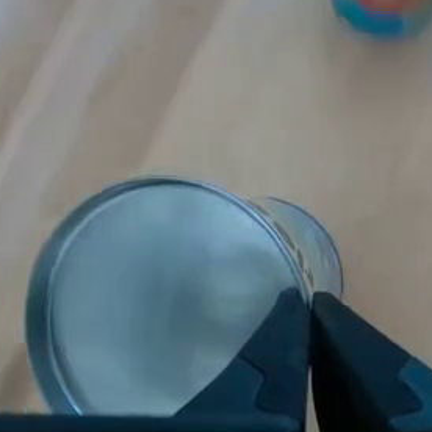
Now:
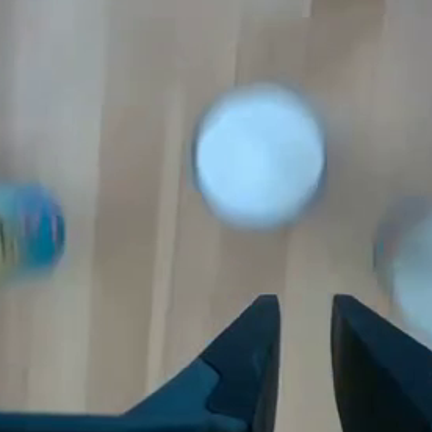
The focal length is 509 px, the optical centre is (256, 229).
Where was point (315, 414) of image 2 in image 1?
[212, 125]
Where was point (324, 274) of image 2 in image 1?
out of view
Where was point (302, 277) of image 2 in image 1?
out of view
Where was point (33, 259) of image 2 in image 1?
out of view
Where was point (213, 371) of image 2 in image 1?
on the gripper
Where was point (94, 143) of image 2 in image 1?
out of view
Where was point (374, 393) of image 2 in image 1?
on the gripper
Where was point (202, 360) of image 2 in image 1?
on the gripper
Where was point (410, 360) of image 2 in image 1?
on the gripper
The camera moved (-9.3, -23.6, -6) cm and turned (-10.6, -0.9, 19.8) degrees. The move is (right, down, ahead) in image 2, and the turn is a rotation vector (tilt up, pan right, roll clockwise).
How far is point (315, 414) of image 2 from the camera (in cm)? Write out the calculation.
Match in image 1: (212, 125)
Lens distortion: small
Without the rotation = (212, 125) rotated by (10.6, 0.9, -19.8) degrees = (167, 45)
Shift in y = 45 - 414 = -369 px
Pixels from centre = 45 - 229 = -184 px
Depth = (focal length × move down - pixels from centre × move ahead) / shift = (509 × (-23.6) - (-184) × (-6)) / (-369) = (-12012.4 - 1104) / (-369) = -13116.4 / (-369) = 35.5 cm
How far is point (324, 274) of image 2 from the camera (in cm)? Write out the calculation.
Match in image 1: out of view, so can't triangulate
Estimated depth ≈ 34.6 cm
